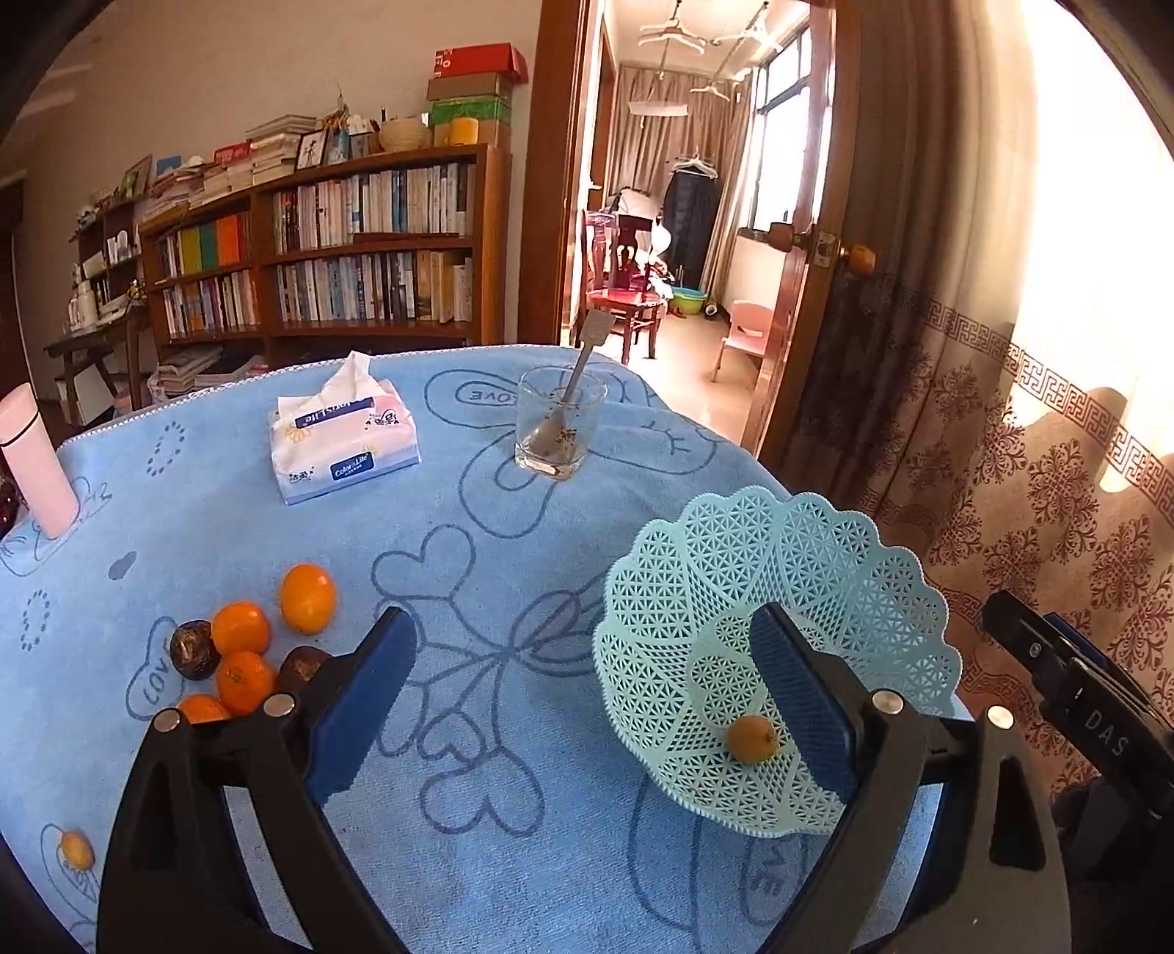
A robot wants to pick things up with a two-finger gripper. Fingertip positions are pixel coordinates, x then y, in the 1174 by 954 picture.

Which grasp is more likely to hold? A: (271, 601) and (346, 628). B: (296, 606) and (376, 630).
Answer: A

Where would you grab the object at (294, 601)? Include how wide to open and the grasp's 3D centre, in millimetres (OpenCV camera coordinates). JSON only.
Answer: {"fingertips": [[271, 589], [357, 625]], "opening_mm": 74, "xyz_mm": [-170, 77, 239]}

